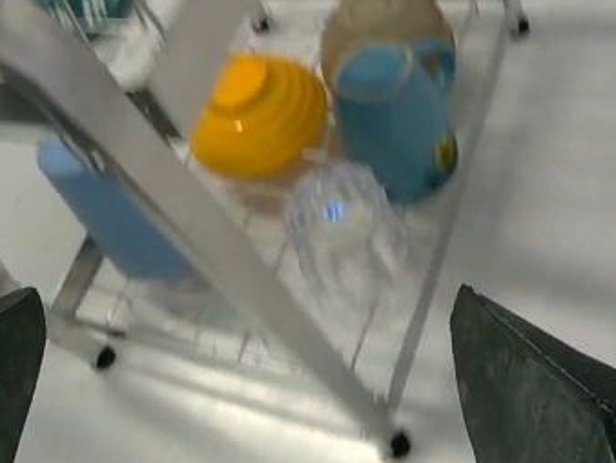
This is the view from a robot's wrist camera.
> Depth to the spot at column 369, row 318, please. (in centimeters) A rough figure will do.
Approximately 54 cm
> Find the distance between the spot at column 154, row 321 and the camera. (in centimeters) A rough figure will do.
Approximately 61 cm
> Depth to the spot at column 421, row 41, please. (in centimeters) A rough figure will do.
Approximately 54 cm
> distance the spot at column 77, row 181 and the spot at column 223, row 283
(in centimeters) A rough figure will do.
Approximately 24 cm
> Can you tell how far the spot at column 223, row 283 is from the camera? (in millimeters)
Approximately 273 mm
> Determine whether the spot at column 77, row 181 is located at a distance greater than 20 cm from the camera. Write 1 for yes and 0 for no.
1
